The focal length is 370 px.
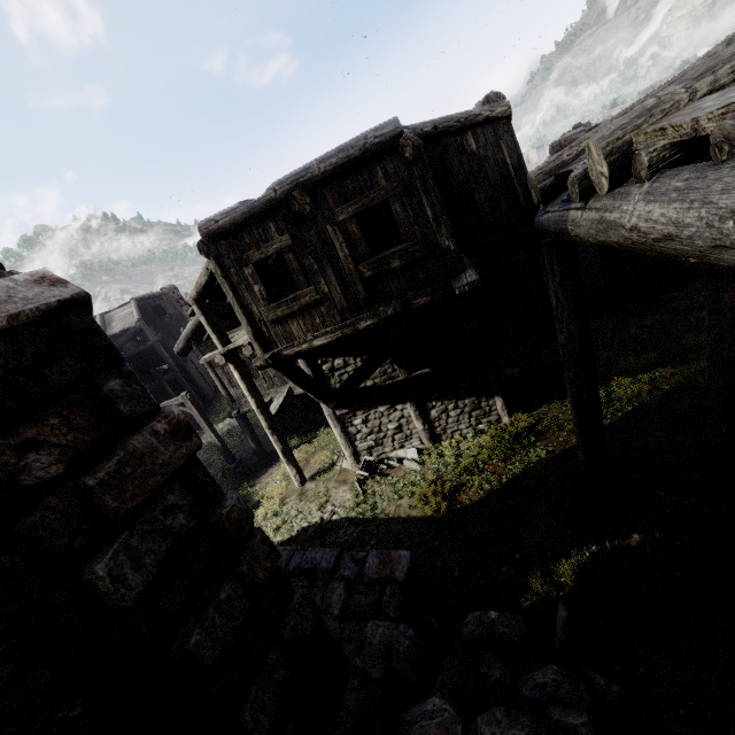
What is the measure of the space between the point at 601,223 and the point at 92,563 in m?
4.30

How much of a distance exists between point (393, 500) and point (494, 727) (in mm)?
5972

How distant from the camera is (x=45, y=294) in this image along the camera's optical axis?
2211 millimetres

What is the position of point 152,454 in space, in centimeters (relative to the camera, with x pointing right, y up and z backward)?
(-146, -59, -249)

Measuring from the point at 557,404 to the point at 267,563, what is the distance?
9773 mm

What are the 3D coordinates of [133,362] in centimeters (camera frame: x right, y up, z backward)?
(-1724, 38, -2711)

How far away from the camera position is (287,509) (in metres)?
11.8

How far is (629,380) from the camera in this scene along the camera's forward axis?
991 cm

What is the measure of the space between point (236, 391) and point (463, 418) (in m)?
8.76

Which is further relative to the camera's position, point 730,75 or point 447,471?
point 447,471

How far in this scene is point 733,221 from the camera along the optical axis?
1662 millimetres

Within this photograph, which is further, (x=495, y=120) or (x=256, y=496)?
(x=256, y=496)

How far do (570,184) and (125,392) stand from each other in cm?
408

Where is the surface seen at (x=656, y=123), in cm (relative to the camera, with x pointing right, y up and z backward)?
(203, 172, -259)

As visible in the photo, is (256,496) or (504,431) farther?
(256,496)

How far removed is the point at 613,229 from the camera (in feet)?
9.31

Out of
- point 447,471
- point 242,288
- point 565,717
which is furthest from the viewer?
point 447,471

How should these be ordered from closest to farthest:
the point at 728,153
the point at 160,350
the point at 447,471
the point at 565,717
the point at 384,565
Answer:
the point at 728,153, the point at 565,717, the point at 384,565, the point at 447,471, the point at 160,350

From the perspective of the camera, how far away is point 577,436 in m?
6.45

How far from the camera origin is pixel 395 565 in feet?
20.9

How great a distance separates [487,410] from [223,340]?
806 centimetres

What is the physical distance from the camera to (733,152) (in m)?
1.82

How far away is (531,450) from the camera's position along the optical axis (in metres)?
9.09
